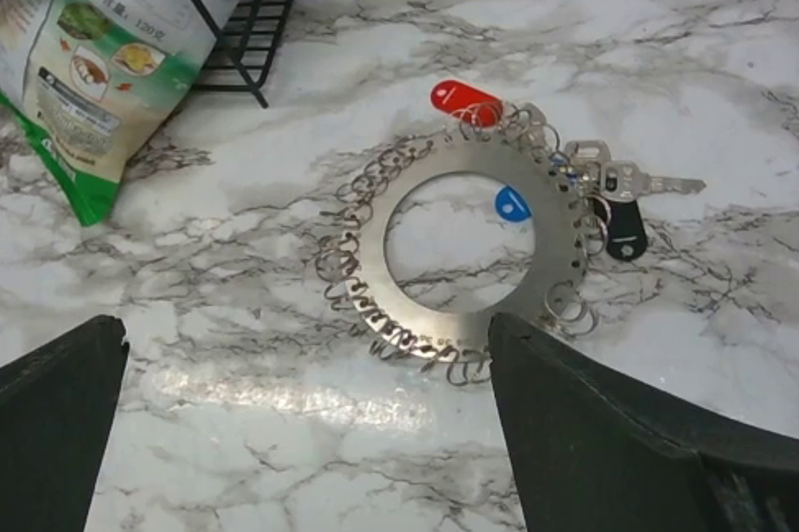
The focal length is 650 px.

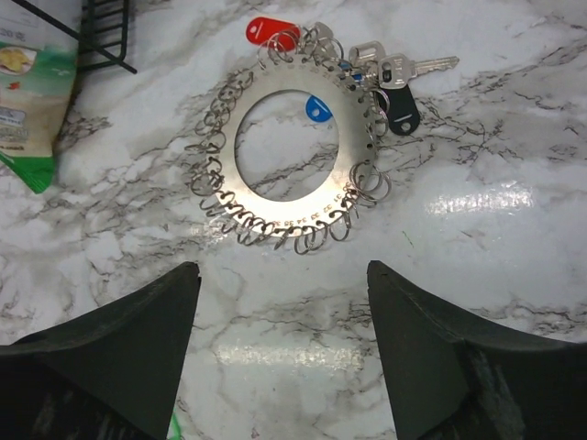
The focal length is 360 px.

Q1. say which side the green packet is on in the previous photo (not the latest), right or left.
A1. left

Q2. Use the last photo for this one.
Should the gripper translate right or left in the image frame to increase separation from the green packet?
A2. right

